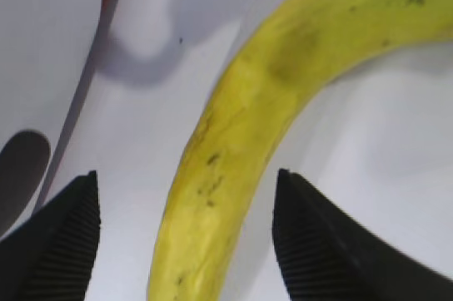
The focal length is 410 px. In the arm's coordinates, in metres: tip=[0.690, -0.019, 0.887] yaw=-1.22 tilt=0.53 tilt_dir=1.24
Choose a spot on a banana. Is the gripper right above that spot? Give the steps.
Banana: pixel (253, 139)
Going straight down, the gripper lands at: (215, 178)
Offset right in the image ≈ 0.013 m
Offset up in the image ≈ 0.014 m
Image right, in the arm's axes = (cos(yaw), sin(yaw)) = (cos(-1.22), sin(-1.22)) = (0.344, -0.939)
Image up, in the arm's axes = (-sin(yaw), cos(yaw)) = (0.939, 0.344)
Move = offset right * image right + offset up * image up = 0.013 * (0.344, -0.939) + 0.014 * (0.939, 0.344) = (0.018, -0.007) m
New position = tip + move = (0.690, -0.019) + (0.018, -0.007) = (0.708, -0.026) m
Length of the move = sqrt(0.018^2 + (-0.007)^2) = 0.019 m
Lined up (within 0.02 m)? 0.019 < 0.02, so yes
